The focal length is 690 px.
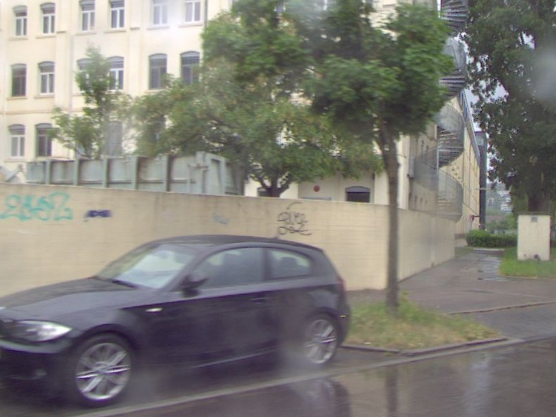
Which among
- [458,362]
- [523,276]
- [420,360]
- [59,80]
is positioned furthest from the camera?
[59,80]

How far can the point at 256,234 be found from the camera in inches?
530

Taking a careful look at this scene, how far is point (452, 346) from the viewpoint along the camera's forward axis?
949 cm

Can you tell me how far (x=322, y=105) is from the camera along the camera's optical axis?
1005 centimetres

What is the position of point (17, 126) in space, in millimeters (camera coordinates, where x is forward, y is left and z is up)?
(47117, 17997, 5399)

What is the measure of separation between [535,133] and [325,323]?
1505 inches

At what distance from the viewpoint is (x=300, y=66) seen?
1030 centimetres

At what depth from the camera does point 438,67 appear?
10505 millimetres

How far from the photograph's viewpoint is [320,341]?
775 centimetres

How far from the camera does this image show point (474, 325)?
400 inches

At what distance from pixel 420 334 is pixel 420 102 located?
136 inches

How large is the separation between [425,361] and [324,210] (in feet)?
18.0

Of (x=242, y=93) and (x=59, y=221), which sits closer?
(x=59, y=221)

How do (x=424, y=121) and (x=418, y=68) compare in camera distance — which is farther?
(x=424, y=121)

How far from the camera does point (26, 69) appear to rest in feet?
142

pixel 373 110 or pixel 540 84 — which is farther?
pixel 540 84

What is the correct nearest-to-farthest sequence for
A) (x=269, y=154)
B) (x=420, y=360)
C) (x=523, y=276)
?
1. (x=420, y=360)
2. (x=269, y=154)
3. (x=523, y=276)

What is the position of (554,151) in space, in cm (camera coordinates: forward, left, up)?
(4444, -1764, 344)

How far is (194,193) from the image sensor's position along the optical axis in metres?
12.5

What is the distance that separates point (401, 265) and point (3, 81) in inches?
1330

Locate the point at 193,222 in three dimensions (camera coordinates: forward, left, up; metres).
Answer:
(12.53, 1.54, -0.24)

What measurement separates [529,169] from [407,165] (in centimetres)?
972

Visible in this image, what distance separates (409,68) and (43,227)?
5999 millimetres
